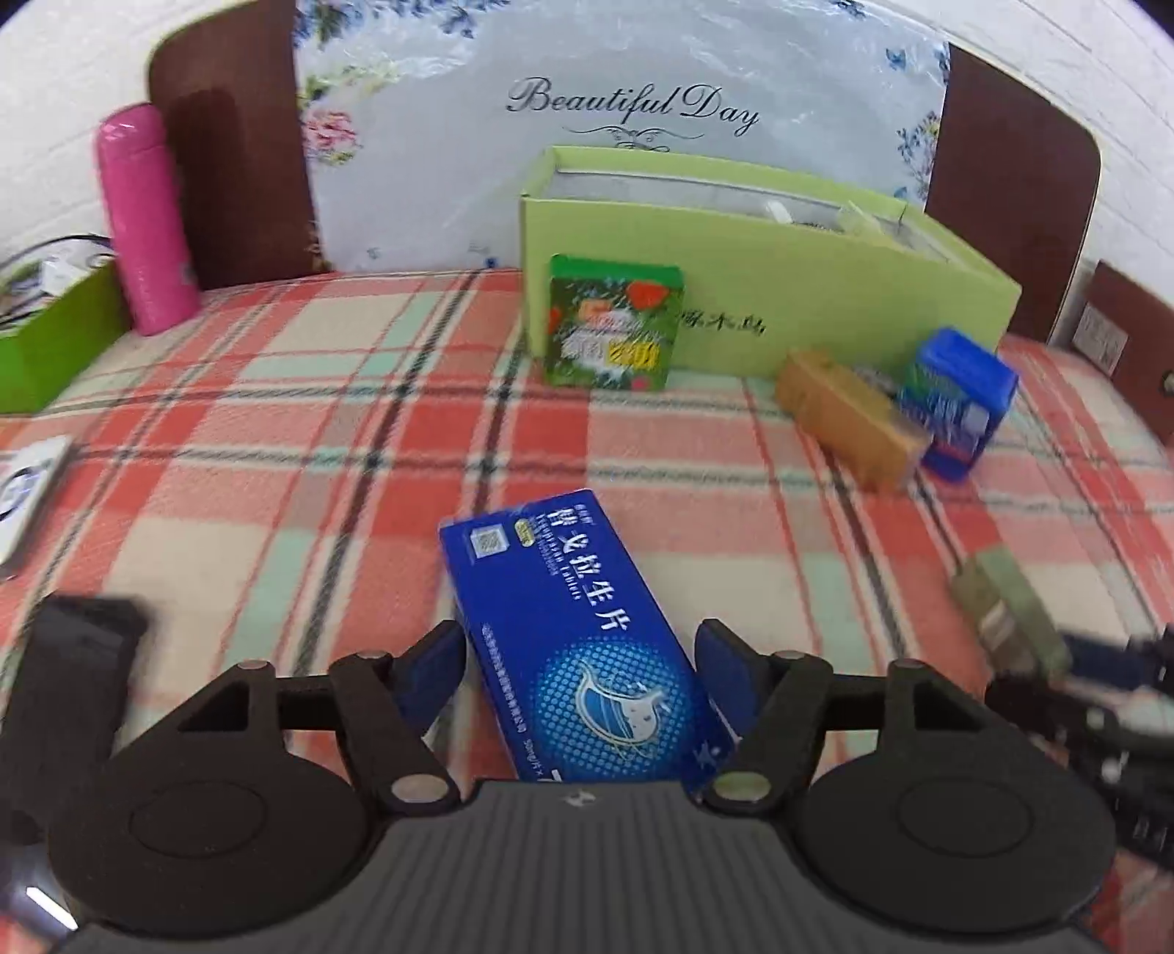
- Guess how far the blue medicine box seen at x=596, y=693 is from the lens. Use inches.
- About 4.6 in.
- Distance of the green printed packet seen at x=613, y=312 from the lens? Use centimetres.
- The camera is 23.3 cm from the green printed packet seen at x=613, y=312.
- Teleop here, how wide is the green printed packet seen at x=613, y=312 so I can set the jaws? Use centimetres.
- About 5.8 cm.
